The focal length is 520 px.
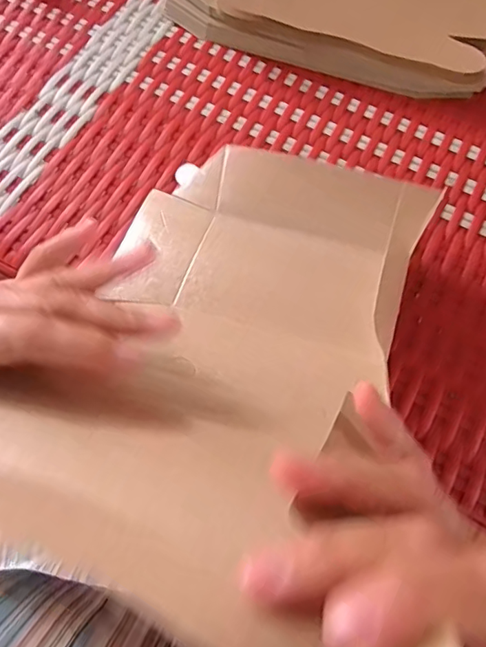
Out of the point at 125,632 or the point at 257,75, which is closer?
the point at 125,632

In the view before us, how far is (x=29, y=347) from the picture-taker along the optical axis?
7.83 inches

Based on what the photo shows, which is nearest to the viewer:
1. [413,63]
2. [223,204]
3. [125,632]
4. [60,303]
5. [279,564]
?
[279,564]

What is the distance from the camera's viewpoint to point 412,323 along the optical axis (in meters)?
0.318

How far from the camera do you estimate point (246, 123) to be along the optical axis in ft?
1.199

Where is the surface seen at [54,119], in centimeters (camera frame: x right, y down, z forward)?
(-13.6, -14.6, 35.5)

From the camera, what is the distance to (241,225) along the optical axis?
0.322m

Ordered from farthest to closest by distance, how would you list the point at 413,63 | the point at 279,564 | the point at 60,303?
the point at 413,63 → the point at 60,303 → the point at 279,564

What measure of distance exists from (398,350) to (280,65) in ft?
0.769

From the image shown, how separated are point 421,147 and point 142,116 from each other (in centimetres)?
20.1

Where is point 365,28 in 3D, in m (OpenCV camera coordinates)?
(0.091, -0.220, 0.369)

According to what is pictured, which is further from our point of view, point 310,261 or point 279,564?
point 310,261

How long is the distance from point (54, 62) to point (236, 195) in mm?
187

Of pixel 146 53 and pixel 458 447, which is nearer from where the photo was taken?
pixel 458 447

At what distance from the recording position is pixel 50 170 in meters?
0.340

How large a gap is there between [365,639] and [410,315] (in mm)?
222

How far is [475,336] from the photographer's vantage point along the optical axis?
0.321m

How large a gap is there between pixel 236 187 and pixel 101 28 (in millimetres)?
189

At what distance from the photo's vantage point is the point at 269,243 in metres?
0.314

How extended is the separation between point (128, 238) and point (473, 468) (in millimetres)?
236

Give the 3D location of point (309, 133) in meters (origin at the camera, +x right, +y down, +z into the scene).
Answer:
(0.048, -0.138, 0.367)

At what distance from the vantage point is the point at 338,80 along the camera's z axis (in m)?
0.383

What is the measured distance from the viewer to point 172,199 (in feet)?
1.105
